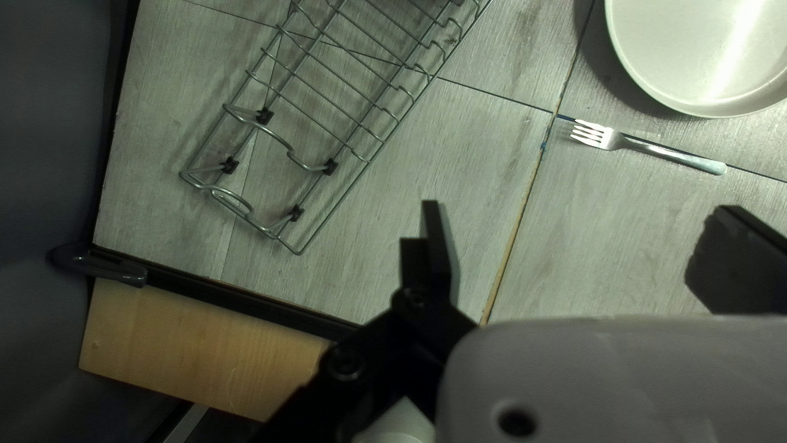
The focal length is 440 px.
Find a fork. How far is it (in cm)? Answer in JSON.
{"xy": [594, 134], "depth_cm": 48.5}
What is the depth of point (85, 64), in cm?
46.7
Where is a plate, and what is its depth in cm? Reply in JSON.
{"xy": [701, 48], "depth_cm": 46.8}
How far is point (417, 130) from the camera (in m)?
0.492
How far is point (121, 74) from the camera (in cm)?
49.7
